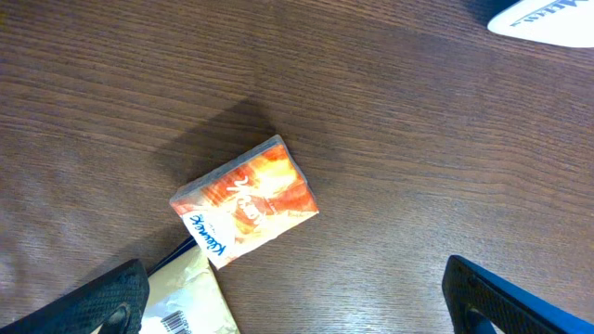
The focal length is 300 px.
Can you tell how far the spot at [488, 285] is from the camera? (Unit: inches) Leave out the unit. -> 3.0
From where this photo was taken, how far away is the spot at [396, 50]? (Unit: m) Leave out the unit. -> 0.194
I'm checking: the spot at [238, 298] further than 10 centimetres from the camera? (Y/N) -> Y
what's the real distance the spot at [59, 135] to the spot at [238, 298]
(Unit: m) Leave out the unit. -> 0.159
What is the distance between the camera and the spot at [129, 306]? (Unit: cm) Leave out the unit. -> 8.5
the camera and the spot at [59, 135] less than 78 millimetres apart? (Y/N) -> N
